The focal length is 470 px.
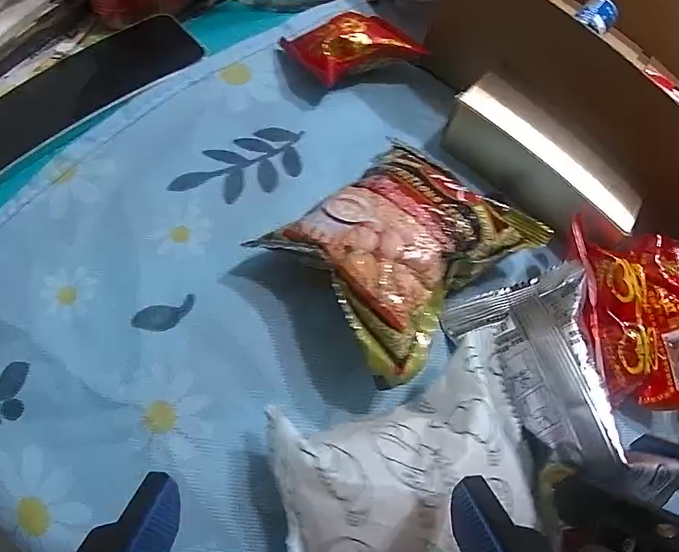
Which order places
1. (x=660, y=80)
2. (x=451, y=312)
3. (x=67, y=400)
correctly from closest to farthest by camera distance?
(x=67, y=400) < (x=451, y=312) < (x=660, y=80)

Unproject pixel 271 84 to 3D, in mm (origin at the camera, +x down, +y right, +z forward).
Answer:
(-104, -34, 239)

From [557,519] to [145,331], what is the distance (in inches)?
6.69

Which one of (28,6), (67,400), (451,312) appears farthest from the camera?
(28,6)

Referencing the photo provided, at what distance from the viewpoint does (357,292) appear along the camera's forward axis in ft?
0.513

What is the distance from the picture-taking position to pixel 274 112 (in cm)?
23.0

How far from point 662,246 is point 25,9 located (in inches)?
15.63

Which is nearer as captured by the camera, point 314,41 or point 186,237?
point 186,237

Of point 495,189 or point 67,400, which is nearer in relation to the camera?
point 67,400

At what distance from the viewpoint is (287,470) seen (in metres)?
0.134

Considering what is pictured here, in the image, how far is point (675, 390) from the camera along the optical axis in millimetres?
168

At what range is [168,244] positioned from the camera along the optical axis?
190 millimetres

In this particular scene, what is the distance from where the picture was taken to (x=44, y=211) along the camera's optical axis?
187mm

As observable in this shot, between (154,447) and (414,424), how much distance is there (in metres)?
0.093

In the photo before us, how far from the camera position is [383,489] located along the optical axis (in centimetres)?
12.5

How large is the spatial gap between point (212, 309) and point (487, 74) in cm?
17.2

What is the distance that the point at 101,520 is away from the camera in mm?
140

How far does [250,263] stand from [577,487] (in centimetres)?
15.0

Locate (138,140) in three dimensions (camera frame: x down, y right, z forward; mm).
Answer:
(-69, -96, 209)

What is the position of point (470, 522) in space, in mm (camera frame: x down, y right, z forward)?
(56, 32, 97)

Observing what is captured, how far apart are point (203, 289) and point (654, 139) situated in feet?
0.714

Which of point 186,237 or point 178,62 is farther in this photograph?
point 178,62

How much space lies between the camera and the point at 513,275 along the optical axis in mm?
209
